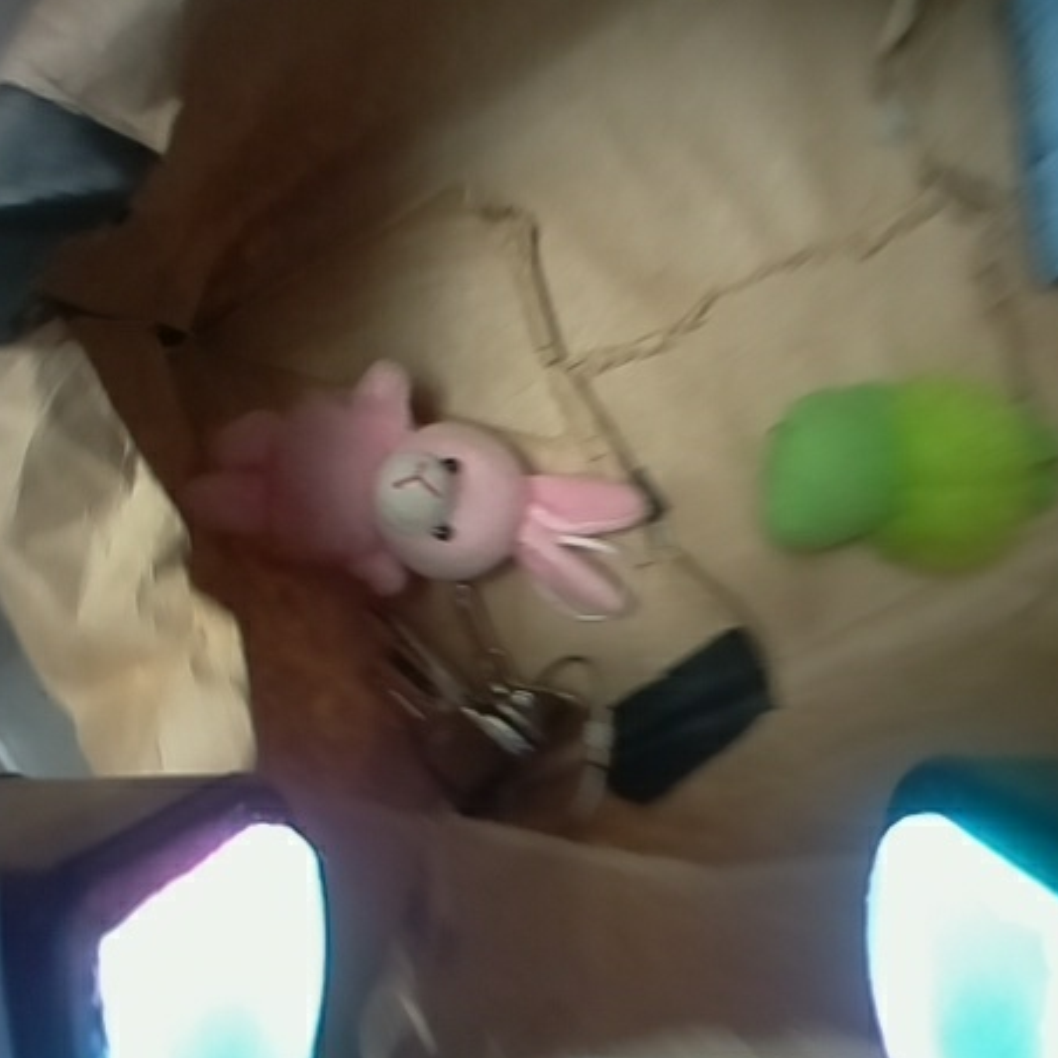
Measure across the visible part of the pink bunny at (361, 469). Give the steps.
Real size: about 9.0 cm
Edges: (236, 422), (582, 552)
Apparent size = sqrt((582 - 236)^2 + (552 - 422)^2) = 370 px
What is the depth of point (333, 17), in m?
0.161
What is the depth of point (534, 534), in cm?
19.3
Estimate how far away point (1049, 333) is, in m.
0.185
